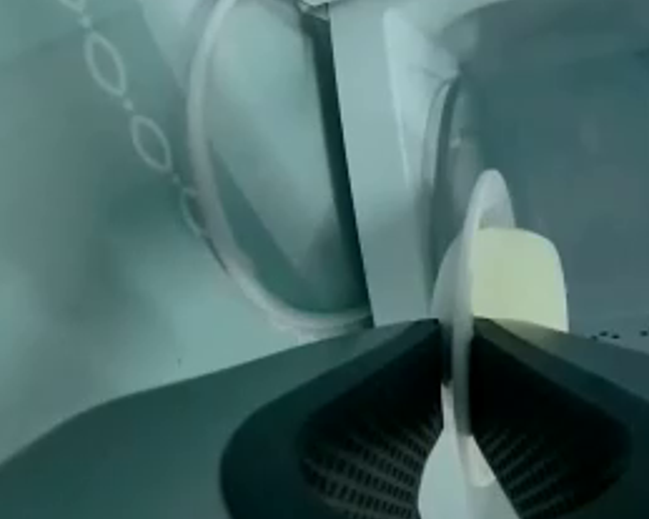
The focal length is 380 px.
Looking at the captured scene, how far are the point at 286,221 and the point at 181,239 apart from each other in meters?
0.053

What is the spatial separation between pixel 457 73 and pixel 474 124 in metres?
0.053

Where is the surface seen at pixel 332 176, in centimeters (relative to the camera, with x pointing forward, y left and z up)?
(19.9, -0.3, 4.2)

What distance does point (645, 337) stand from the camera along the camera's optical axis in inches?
11.68

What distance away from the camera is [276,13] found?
156 millimetres

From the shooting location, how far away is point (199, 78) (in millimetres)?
128

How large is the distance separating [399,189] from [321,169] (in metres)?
0.045

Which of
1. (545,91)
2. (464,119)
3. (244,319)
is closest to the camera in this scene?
(244,319)

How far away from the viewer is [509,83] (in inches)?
12.47

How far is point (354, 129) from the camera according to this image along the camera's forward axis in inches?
6.67

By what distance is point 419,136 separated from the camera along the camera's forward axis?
174 millimetres

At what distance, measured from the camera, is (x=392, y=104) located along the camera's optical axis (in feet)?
0.515

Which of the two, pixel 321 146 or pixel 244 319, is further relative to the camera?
pixel 321 146

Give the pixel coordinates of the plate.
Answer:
(467, 312)

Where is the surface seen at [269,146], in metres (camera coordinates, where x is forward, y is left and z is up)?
(0.163, 0.025, 0.047)

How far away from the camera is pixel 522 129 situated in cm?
32.6

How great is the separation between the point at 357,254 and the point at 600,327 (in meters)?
0.298
